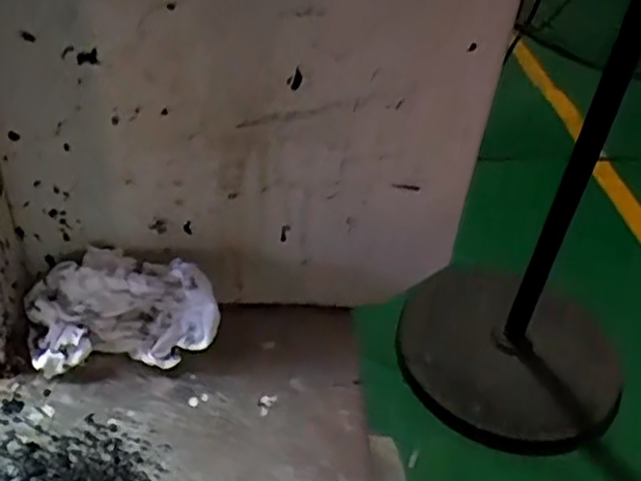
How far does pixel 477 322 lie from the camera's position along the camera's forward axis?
1.259 m

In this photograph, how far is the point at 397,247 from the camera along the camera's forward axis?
316 mm

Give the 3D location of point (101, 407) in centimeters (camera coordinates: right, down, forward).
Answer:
(-9.3, 7.1, 29.0)

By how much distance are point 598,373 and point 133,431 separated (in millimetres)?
1168

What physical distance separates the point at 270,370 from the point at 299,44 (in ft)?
0.475

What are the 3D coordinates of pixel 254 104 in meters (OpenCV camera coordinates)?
(-0.026, -0.053, 0.266)

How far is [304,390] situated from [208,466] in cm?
5.4

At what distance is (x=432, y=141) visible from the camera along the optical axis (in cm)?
28.2

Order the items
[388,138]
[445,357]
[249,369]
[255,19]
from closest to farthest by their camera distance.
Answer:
[255,19] < [388,138] < [249,369] < [445,357]

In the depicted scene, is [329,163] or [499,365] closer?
[329,163]

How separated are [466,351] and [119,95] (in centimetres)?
109.5

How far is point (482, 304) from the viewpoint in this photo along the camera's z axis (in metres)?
1.246

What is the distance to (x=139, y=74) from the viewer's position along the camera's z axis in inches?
9.90

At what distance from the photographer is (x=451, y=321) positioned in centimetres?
125.5

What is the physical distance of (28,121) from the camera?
26.2 centimetres

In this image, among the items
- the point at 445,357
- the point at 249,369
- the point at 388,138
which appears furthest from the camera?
the point at 445,357

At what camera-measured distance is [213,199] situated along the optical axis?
29.5cm

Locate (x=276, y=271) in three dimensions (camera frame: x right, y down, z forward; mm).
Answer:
(-21, 15, 326)

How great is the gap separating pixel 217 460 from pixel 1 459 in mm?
83

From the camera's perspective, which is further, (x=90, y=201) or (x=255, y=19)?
(x=90, y=201)

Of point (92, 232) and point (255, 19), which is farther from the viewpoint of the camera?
point (92, 232)

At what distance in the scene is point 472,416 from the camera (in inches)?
47.45

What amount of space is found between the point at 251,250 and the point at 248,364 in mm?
52
